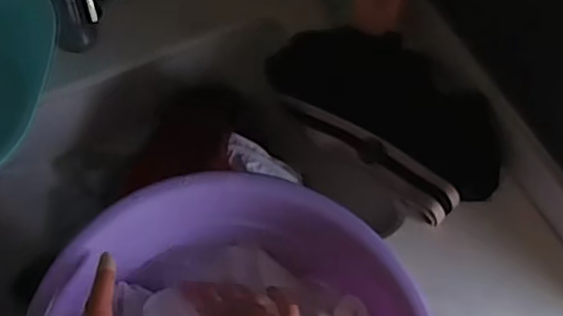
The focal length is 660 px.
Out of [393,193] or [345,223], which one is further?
[393,193]

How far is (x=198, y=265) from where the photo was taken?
2.030 ft

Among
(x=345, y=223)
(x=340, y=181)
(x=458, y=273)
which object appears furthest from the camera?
(x=340, y=181)

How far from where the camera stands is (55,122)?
0.808 metres

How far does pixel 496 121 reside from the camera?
714mm

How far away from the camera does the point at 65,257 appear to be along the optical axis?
1.725 ft

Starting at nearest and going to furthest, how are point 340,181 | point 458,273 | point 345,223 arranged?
point 345,223, point 458,273, point 340,181

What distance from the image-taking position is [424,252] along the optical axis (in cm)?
68.6

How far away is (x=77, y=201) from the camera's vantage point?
798 mm

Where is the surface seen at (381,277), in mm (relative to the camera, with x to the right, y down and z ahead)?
(80, 98, 557)

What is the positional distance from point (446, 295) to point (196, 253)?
250 millimetres

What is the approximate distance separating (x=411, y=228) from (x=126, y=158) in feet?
1.158

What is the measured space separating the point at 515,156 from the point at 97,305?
45.8 centimetres

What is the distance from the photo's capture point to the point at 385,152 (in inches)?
27.57

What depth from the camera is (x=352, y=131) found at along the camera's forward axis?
0.722 m

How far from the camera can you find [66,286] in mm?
521

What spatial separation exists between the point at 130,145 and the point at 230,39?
0.186 meters

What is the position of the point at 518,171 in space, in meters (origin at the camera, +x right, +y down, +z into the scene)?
(0.240, 0.014, 0.717)

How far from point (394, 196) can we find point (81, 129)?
0.399 metres

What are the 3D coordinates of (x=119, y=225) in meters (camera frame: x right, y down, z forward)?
(-0.137, 0.057, 0.543)

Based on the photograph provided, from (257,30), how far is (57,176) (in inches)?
12.57
